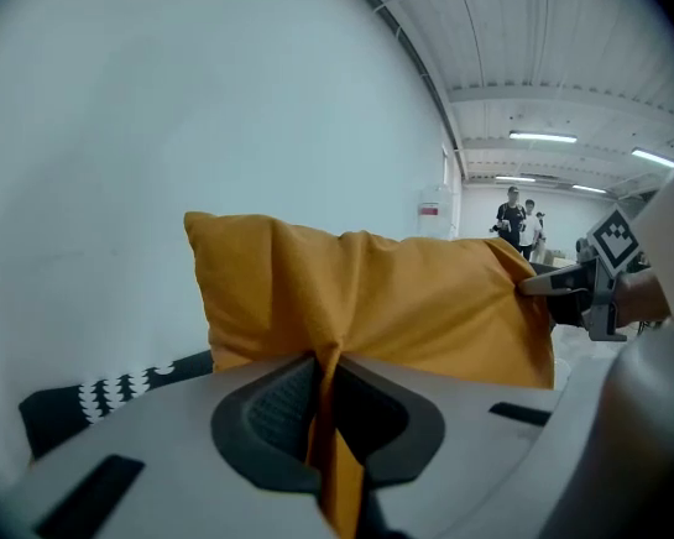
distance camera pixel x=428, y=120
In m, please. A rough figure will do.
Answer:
1.71 metres
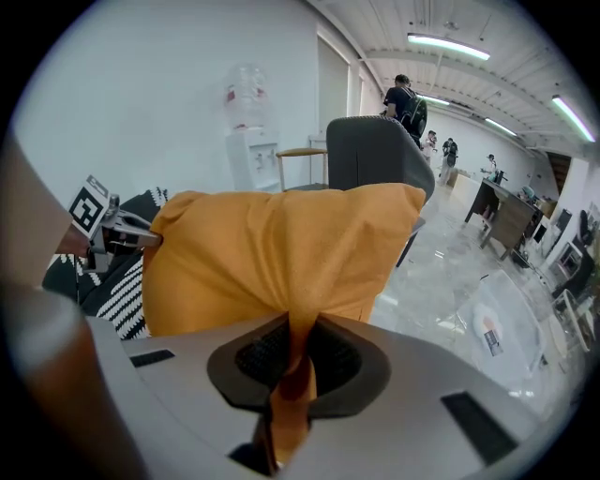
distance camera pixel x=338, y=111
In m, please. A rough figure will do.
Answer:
1.96 metres
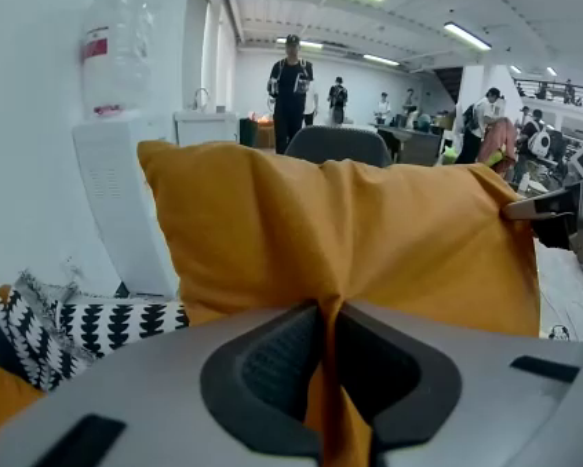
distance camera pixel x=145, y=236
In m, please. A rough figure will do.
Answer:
0.84 metres
